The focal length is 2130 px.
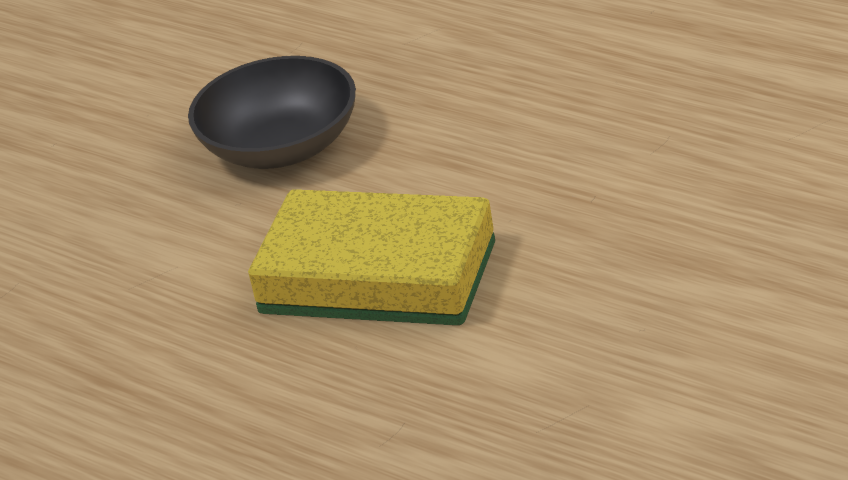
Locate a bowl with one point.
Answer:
(273,111)

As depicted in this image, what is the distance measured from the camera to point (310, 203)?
1056 mm

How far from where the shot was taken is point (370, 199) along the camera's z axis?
1.051 m

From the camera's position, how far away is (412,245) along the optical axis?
101.7 centimetres

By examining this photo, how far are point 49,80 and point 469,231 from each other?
0.336 m

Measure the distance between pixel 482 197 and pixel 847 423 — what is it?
0.220 m

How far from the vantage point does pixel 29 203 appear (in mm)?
1140

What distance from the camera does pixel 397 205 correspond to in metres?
1.044

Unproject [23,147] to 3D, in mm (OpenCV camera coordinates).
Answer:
(-222, -51, 1185)

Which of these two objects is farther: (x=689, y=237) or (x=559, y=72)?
(x=559, y=72)

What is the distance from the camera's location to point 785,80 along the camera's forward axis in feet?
3.709

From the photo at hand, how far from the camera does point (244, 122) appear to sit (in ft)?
3.817

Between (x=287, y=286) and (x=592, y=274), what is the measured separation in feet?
0.479

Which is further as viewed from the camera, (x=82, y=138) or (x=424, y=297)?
(x=82, y=138)

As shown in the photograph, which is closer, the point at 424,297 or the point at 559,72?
the point at 424,297

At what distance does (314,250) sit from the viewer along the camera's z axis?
1025mm

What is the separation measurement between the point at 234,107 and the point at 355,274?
19.7 cm

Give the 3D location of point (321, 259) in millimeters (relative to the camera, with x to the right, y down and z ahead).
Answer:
(-49, 9, 1018)
